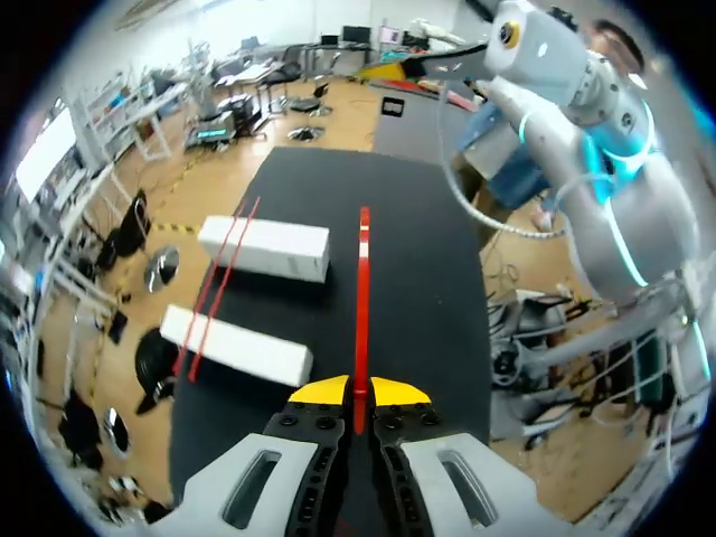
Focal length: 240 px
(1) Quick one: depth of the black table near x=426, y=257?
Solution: approximately 57.8 cm
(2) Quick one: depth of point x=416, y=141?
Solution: approximately 158.5 cm
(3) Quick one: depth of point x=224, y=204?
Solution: approximately 158.6 cm
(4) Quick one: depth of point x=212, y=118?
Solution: approximately 170.6 cm
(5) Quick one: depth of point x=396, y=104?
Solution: approximately 134.7 cm
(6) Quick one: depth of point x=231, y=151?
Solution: approximately 193.0 cm
